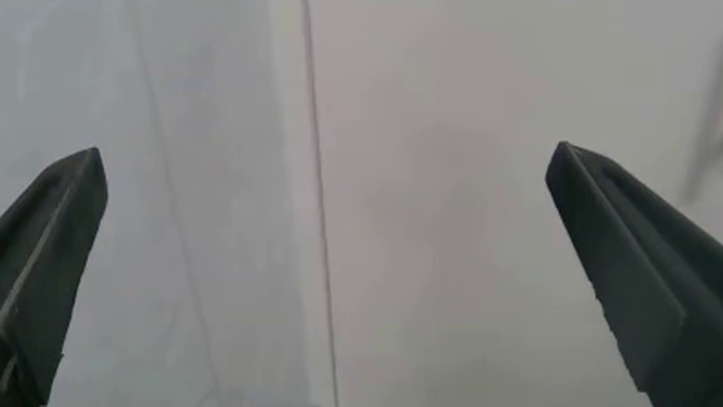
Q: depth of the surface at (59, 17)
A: 36.7 cm.
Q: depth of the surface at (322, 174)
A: 62.7 cm.
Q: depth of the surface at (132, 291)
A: 46.0 cm.
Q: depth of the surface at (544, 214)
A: 58.3 cm.
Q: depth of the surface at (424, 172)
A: 59.2 cm.
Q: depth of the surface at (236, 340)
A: 60.5 cm.
